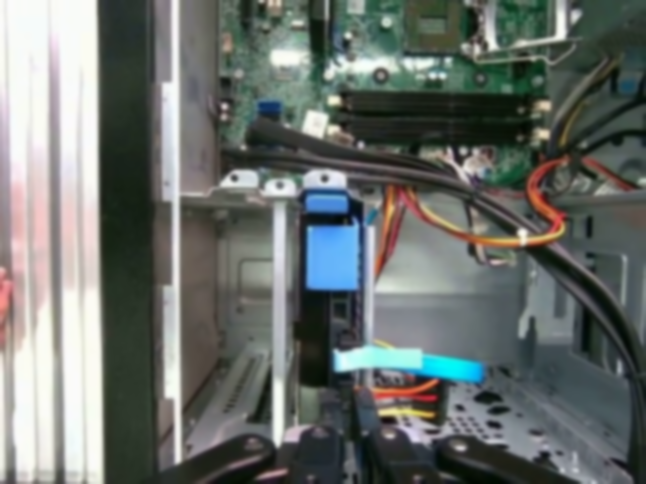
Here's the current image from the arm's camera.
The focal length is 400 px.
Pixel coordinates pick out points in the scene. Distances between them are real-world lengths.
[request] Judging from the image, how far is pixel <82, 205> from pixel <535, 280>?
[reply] 34.1 cm
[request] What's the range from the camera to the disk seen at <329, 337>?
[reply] 16.8 cm
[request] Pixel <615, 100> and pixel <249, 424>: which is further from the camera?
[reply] pixel <615, 100>
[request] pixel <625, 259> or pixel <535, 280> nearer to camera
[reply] pixel <625, 259>
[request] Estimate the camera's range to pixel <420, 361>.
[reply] 15.6 cm
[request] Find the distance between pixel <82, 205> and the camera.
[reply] 31.4 cm
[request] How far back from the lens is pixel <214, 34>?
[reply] 28.3 cm
